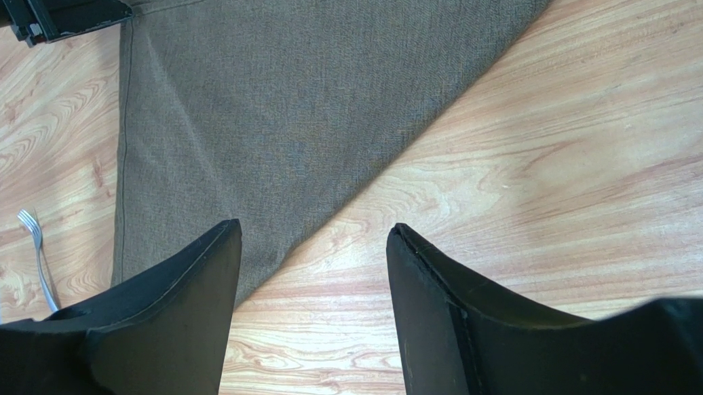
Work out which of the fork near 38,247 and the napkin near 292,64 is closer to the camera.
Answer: napkin
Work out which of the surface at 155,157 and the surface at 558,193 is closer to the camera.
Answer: surface at 558,193
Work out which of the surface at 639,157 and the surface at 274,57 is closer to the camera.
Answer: surface at 639,157
